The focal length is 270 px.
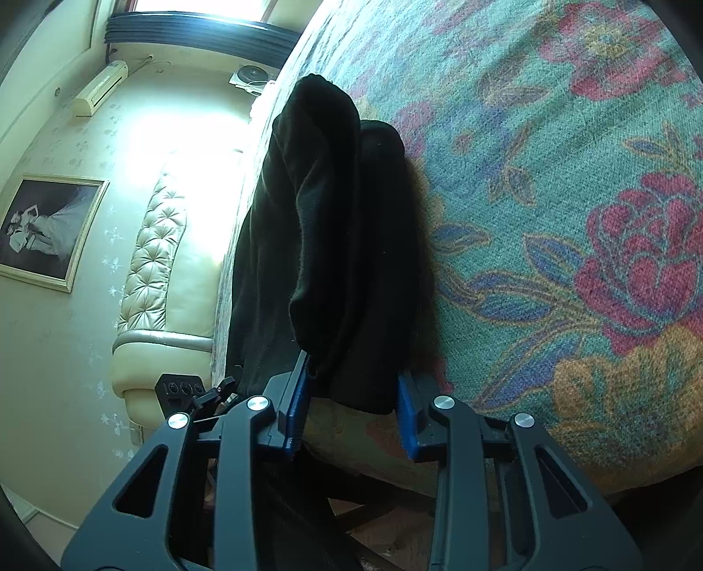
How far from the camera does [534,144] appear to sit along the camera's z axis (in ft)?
0.26

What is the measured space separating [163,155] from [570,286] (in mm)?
2186

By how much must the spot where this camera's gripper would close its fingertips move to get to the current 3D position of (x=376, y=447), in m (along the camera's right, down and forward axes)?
(0.015, 0.071, 0.027)

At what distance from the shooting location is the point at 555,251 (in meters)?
0.07

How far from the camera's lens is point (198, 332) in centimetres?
108.6

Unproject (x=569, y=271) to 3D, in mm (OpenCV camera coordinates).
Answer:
(72, -5, 68)

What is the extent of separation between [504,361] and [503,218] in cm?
5.6

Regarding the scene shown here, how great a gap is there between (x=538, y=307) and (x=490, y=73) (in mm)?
120

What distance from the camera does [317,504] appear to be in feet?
1.06

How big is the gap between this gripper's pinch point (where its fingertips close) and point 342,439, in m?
0.10

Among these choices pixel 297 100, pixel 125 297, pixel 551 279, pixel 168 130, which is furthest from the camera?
pixel 168 130

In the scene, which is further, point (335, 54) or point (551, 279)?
point (335, 54)

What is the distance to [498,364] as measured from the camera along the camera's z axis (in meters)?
0.09

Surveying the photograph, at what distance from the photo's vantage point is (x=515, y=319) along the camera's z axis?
8.5 centimetres

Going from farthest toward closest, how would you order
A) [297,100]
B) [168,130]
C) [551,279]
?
[168,130]
[297,100]
[551,279]

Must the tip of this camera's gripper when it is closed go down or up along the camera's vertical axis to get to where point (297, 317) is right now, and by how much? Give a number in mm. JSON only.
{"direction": "up", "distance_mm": 24}

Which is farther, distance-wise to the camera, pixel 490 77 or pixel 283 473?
pixel 283 473

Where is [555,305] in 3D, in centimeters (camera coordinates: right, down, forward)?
(6.8, 0.7, 7.2)

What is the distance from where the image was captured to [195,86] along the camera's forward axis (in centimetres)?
172.5

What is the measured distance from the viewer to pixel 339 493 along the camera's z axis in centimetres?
38.5

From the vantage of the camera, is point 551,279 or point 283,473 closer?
point 551,279

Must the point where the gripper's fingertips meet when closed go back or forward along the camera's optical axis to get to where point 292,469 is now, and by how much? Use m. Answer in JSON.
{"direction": "forward", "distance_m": 0.228}

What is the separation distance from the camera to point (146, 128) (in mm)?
1429

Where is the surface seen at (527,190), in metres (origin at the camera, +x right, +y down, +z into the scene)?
(0.067, -0.037, 0.084)

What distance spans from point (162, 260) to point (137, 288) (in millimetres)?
201

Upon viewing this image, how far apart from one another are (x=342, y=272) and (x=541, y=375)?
8.7 cm

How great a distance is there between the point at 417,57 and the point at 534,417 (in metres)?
0.23
